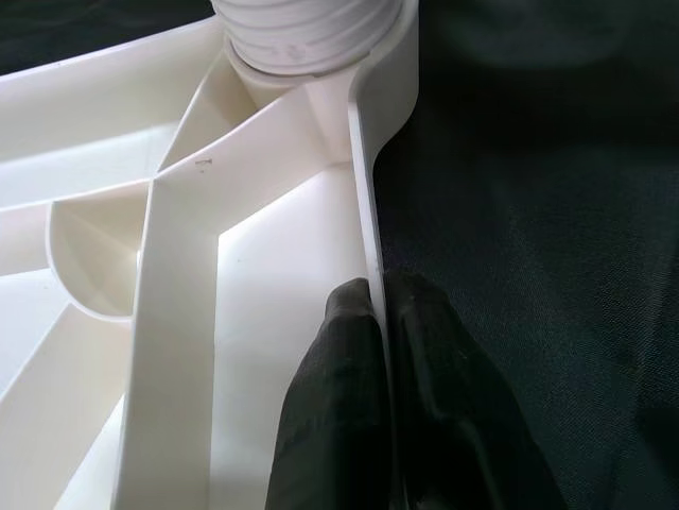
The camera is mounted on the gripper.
| viewer distance to the threaded corner socket | 10.5 cm |
| depth at pixel 61,361 | 12.0 cm |
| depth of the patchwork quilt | no patchwork quilt in this image |
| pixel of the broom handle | broom handle not found |
